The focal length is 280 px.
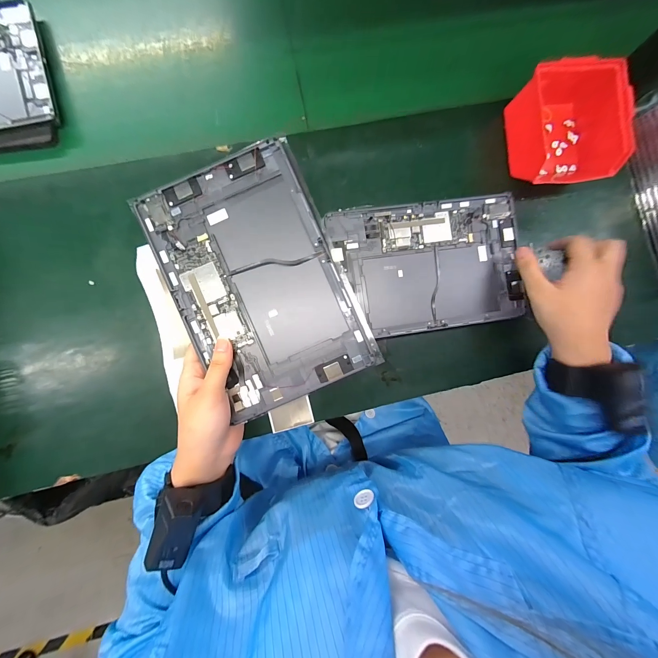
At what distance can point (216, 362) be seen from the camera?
27.4cm

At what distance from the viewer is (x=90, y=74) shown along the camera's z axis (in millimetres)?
375

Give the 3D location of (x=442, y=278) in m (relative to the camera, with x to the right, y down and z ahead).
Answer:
(0.151, -0.067, 0.369)

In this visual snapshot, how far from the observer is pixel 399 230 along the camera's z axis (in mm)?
364

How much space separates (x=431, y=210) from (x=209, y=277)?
0.953 feet

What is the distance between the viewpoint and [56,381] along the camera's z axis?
1.157 ft

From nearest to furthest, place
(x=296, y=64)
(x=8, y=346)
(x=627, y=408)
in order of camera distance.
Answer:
1. (x=627, y=408)
2. (x=8, y=346)
3. (x=296, y=64)

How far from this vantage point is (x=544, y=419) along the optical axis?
1.116ft

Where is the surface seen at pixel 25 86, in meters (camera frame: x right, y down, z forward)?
(-0.387, -0.309, 0.355)

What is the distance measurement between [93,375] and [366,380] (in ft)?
1.17

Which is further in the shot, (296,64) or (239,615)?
(296,64)

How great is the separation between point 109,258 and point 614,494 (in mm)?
583

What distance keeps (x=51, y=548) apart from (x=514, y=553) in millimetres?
1558

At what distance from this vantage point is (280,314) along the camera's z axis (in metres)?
0.29

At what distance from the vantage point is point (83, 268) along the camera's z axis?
1.181 feet

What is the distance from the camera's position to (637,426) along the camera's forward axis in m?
0.27

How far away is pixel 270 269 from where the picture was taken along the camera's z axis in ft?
0.96

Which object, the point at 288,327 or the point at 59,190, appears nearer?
the point at 288,327

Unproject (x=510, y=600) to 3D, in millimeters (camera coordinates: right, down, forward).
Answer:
(106, 158, 162)

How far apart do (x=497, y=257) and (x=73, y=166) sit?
1.880 ft

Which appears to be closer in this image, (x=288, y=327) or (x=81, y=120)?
(x=288, y=327)

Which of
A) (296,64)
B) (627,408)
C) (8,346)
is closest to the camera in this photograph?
(627,408)

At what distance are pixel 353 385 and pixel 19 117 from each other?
1.800ft
